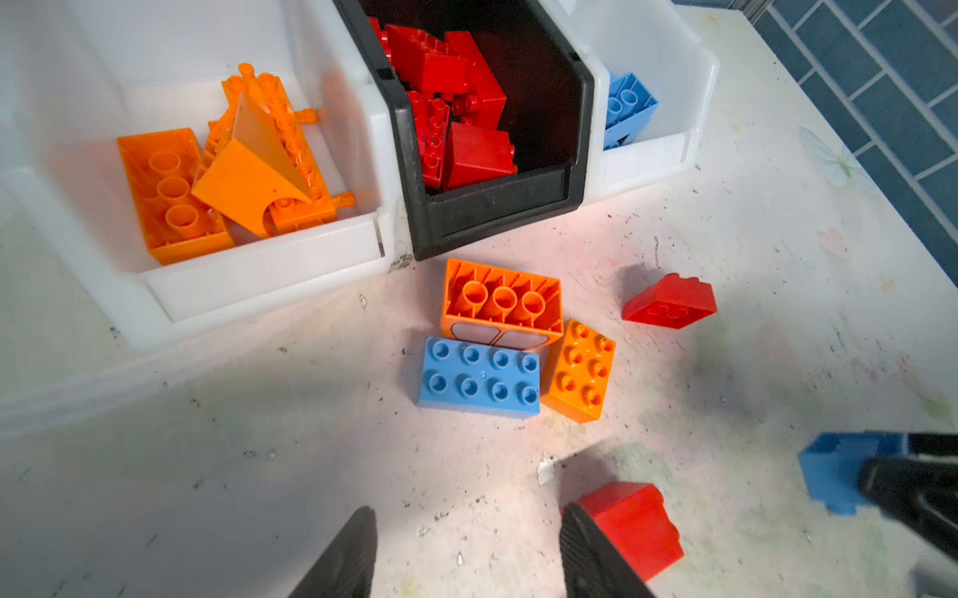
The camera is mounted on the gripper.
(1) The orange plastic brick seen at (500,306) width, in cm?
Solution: 3.9 cm
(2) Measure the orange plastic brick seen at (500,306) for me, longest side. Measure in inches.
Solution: 2.5 in
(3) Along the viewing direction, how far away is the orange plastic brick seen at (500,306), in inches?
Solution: 6.8 in
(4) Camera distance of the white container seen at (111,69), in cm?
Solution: 18.7 cm
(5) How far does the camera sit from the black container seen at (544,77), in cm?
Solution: 20.4 cm
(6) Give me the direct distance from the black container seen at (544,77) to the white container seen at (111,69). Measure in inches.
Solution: 9.6 in
